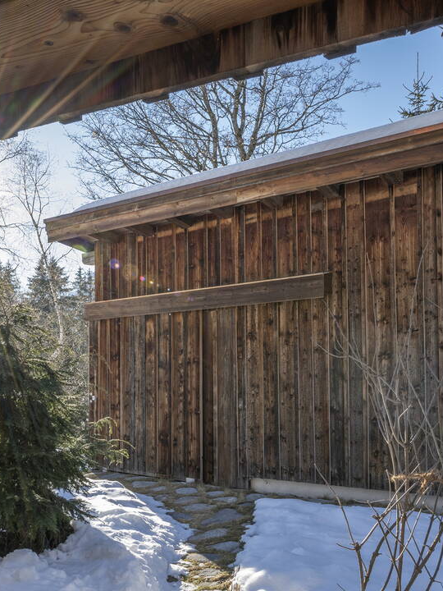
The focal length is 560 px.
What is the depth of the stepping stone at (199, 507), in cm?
548.0
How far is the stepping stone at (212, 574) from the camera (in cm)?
369.7
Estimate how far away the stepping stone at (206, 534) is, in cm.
459.0
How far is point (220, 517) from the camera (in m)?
5.086
